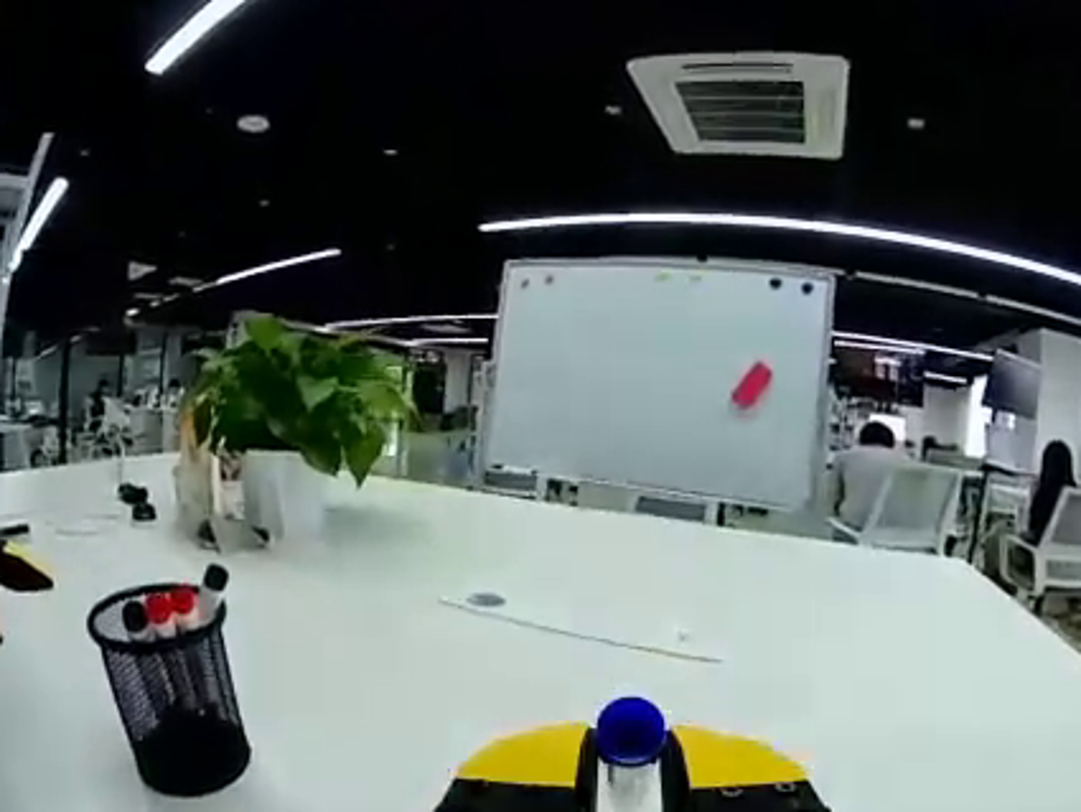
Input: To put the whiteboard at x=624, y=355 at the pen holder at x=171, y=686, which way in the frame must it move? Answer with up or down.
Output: down
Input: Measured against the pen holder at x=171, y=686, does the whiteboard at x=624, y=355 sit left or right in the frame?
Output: right
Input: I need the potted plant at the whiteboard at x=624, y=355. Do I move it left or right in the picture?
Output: right
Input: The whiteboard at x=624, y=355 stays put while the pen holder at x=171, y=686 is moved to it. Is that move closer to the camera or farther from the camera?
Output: farther
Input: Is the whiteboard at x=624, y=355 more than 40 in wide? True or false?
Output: False
